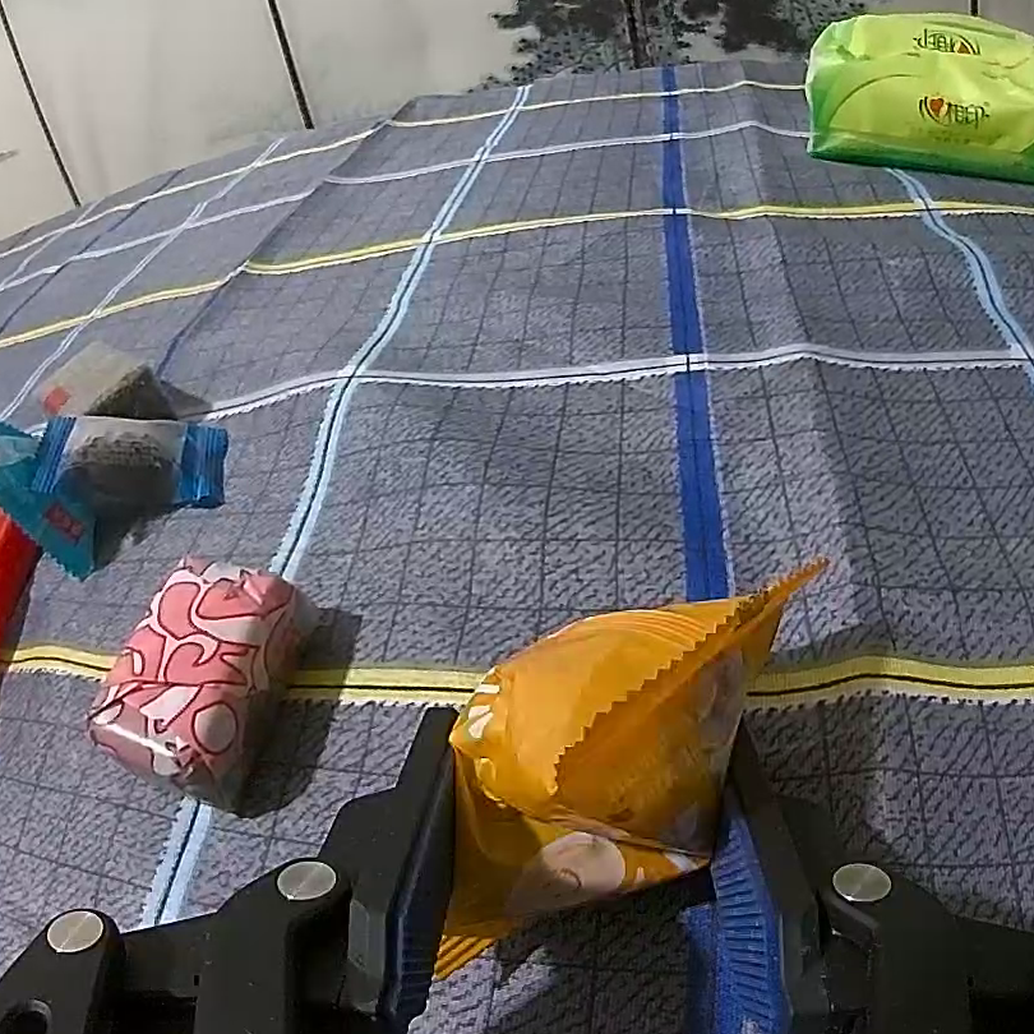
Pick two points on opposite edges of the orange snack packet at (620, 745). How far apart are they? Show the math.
True size ≈ 3.5 cm
Opposite edges: (569, 625), (676, 875)
Size in pixels = sqrt((676 - 569)^2 + (875 - 625)^2) = 272 px
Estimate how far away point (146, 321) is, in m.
0.33
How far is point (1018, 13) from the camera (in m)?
0.82
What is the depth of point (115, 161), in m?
1.06
